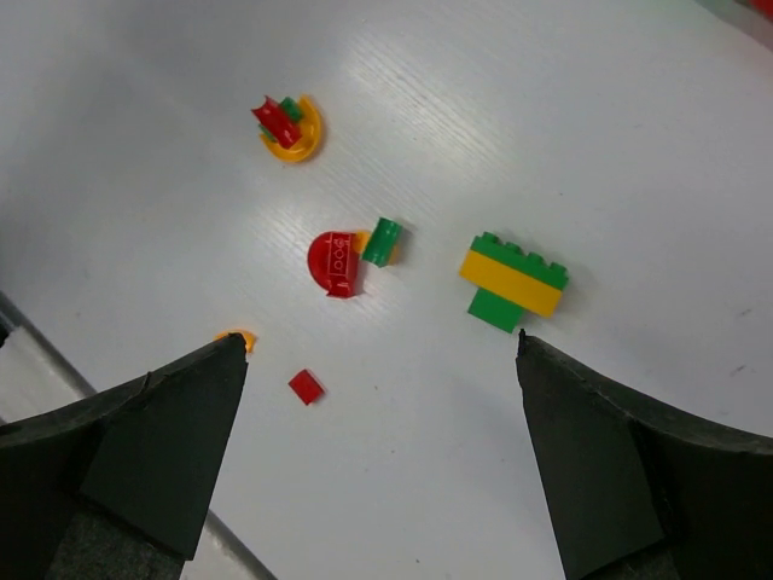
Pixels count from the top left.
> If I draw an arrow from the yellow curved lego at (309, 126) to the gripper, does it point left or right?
right
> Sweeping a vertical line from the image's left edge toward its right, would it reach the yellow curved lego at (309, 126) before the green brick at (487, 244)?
yes
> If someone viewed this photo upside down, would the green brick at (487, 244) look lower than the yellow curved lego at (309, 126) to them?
no
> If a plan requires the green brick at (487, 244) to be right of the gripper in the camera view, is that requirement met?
yes
